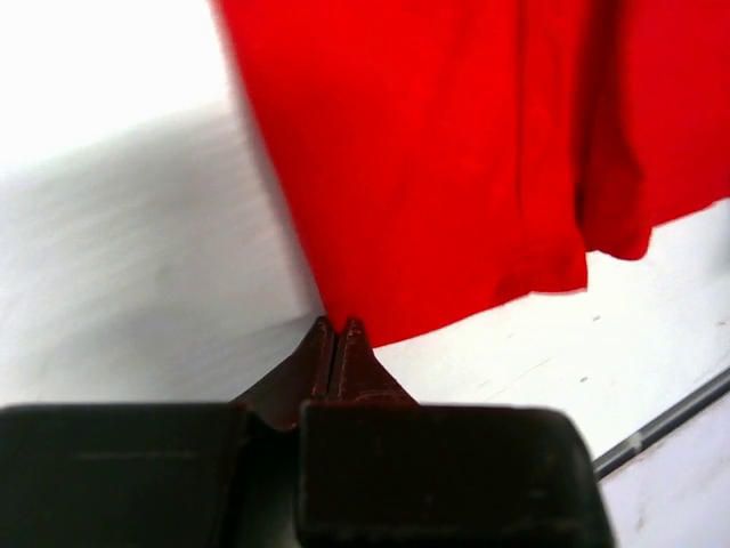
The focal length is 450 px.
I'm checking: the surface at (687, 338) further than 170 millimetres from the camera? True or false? True
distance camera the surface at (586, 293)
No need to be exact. About 20 centimetres
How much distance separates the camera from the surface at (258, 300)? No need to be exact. About 14 centimetres
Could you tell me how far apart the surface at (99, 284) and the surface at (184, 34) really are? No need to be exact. About 7 centimetres
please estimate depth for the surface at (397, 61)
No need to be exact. About 13 centimetres
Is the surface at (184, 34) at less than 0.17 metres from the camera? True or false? True
